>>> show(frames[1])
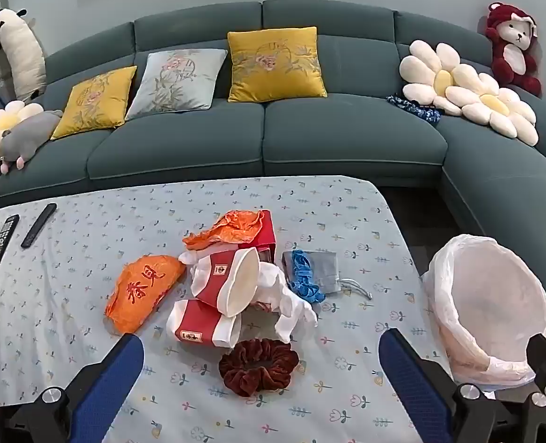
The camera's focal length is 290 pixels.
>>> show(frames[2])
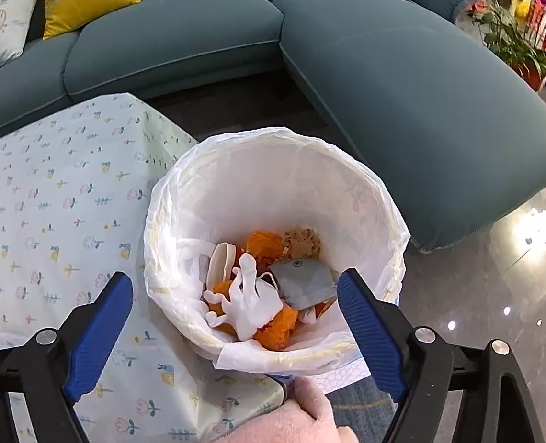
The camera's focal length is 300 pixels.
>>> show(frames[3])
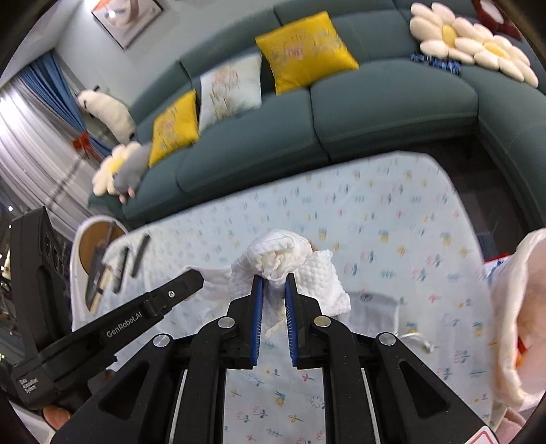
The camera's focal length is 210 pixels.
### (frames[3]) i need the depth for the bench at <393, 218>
That's 286 mm.

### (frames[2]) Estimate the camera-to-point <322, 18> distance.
686 mm, roughly.

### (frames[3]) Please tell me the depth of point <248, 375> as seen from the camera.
The camera is 254 mm from point <248, 375>.

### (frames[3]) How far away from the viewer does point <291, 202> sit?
That's 402 mm.

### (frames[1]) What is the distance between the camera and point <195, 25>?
The depth is 1237 mm.

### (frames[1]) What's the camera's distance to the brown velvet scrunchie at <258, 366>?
The camera is 301 mm from the brown velvet scrunchie at <258, 366>.

